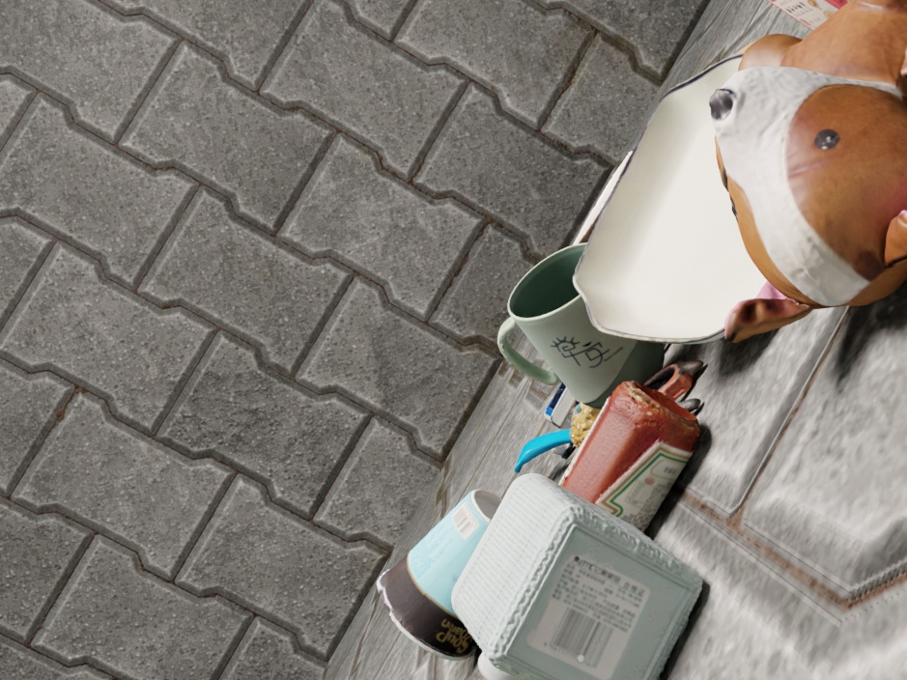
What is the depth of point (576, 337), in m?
0.63
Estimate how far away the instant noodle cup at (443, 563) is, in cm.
79.4
